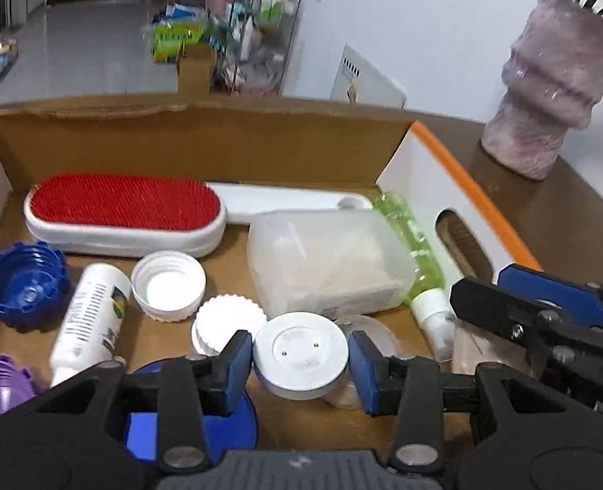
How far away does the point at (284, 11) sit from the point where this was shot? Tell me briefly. The z-distance from the camera to the point at (284, 11) is 63.6in.
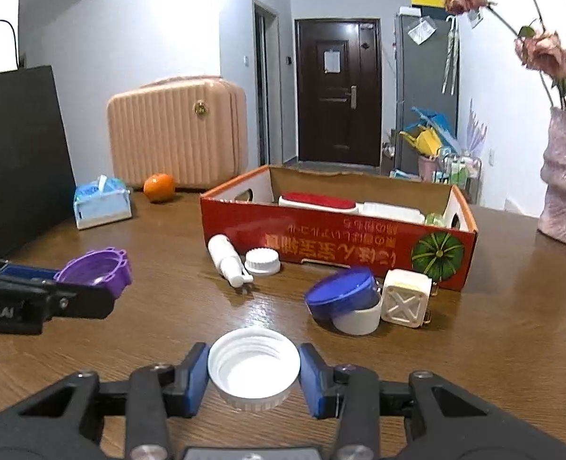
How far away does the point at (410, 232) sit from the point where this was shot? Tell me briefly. The z-distance from the camera to the point at (410, 232) is 13.9in.
